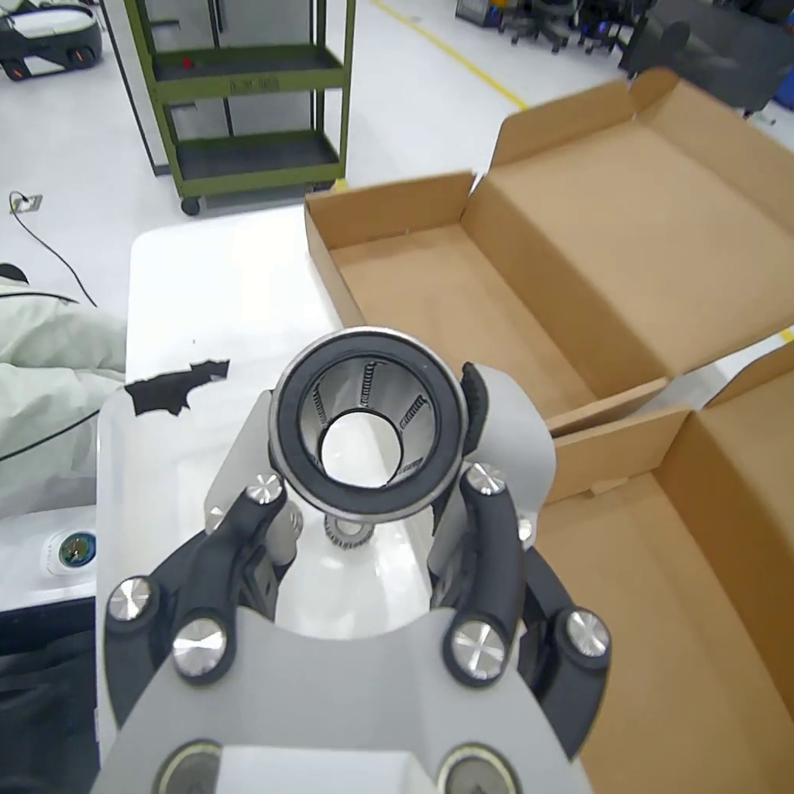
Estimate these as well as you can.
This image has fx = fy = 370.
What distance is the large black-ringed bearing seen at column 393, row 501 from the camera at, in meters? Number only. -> 0.091
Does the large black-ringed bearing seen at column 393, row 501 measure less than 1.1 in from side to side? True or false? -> False.
